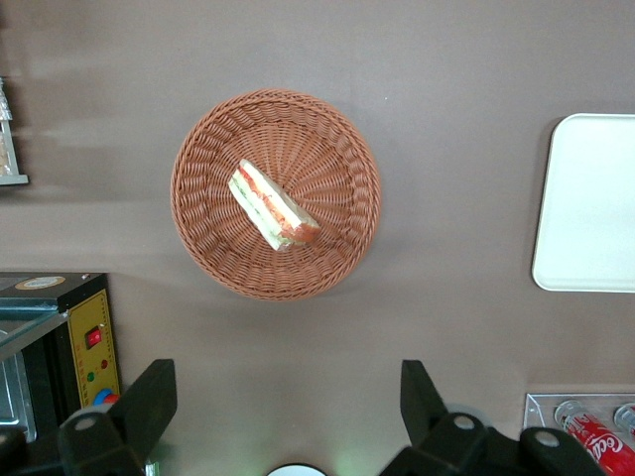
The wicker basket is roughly 291mm across.
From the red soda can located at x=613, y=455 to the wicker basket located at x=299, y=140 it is 637mm.
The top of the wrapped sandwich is 127mm above the table.
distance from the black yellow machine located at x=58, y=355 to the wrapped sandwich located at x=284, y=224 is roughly 352mm
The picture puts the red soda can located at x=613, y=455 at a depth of 550mm.
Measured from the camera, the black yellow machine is 509mm away.
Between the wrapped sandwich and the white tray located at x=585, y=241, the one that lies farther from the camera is the white tray.
